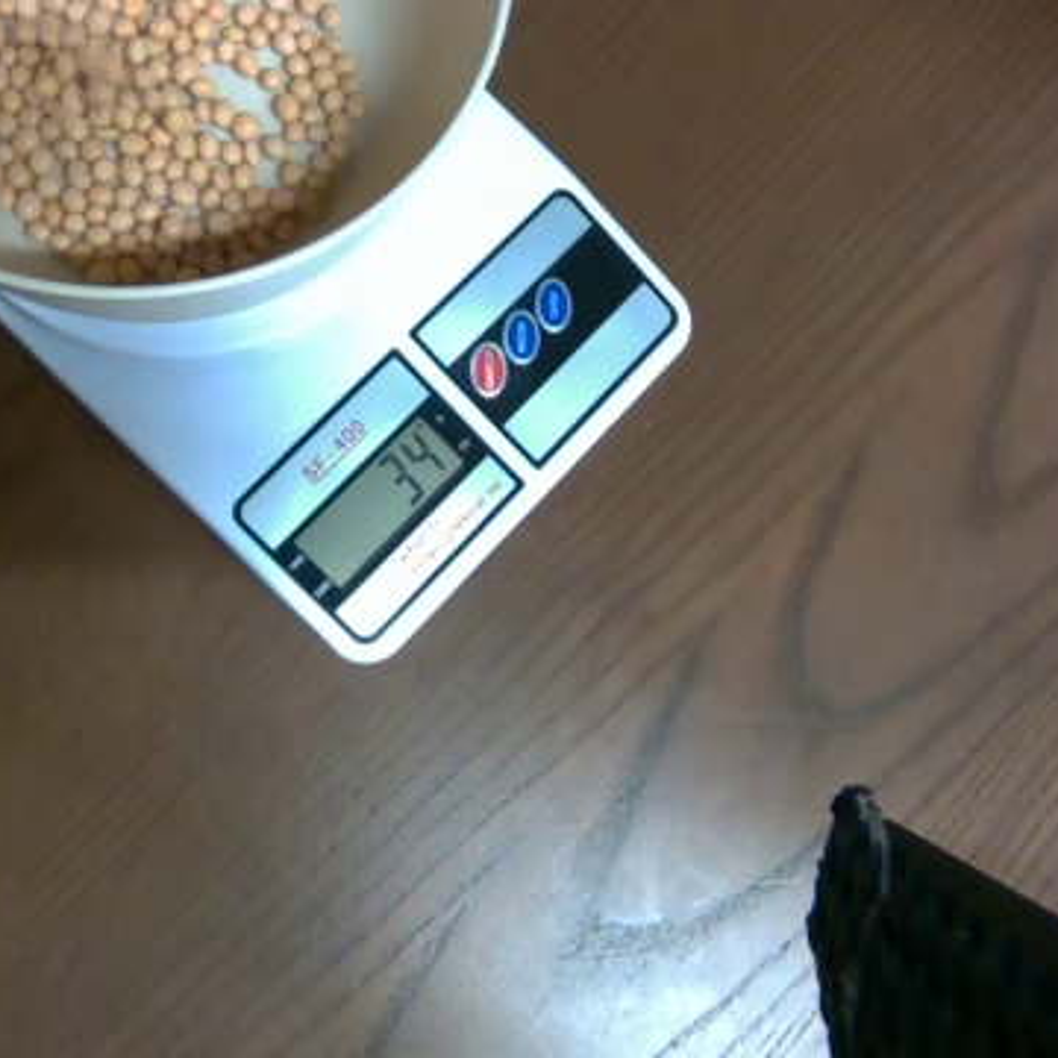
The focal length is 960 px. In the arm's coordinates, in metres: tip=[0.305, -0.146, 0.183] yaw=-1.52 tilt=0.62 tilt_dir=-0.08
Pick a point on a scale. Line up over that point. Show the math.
Scale: pixel (418, 442)
Going straight down, the gripper lands at: (328, 746)
Offset right in the picture: about 0.023 m
Offset up in the picture: about 0.087 m
Picture right, in the arm's axes = (cos(yaw), sin(yaw)) = (cos(-1.52), sin(-1.52)) = (0.051, -0.999)
Picture up, in the arm's axes = (-sin(yaw), cos(yaw)) = (0.999, 0.051)
Move = offset right * picture right + offset up * picture up = 0.023 * (0.051, -0.999) + 0.087 * (0.999, 0.051) = (0.088, -0.019) m
New position = tip + move = (0.305, -0.146) + (0.088, -0.019) = (0.393, -0.165) m
Length of the move = sqrt(0.088^2 + (-0.019)^2) = 0.090 m
Lined up to begin with (within 0.02 m)? 0.090 >= 0.02, so no
